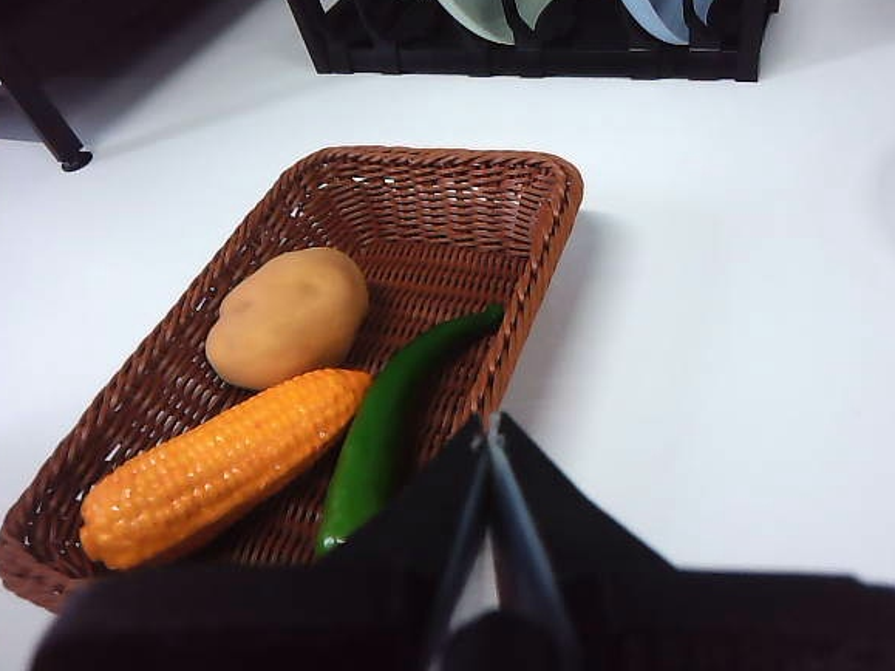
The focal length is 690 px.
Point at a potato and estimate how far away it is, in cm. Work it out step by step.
Pixel: (286, 317)
Edges: (206, 343), (368, 290)
Apparent size = √((368 − 206)² + (343 − 290)²) = 170 px
Physical size ≈ 8.5 cm
Distance = focal length × physical size ÷ apparent size = 690 × 8.5 ÷ 170 = 34.5 cm
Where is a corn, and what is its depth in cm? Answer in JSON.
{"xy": [215, 466], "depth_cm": 30.7}
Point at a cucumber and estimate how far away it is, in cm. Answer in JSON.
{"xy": [390, 419], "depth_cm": 31.7}
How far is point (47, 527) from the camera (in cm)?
30.4
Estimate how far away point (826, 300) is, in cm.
37.1
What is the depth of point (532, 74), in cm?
59.4
